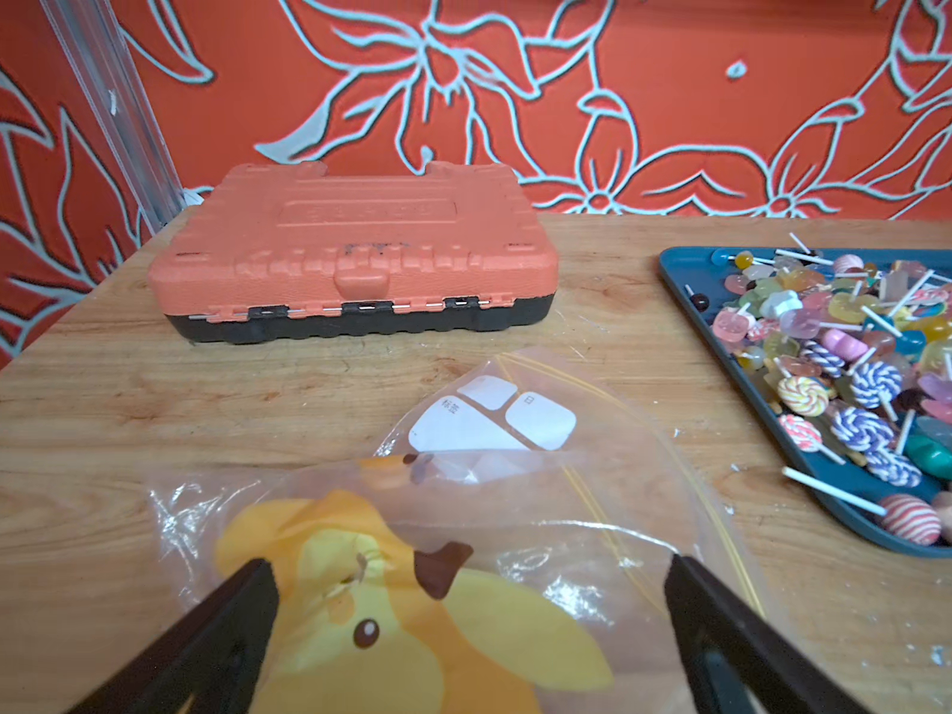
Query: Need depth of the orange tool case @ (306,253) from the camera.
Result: 26.0cm.
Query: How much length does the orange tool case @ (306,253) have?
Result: 25.4cm.
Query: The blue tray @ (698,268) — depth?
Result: 37.7cm.
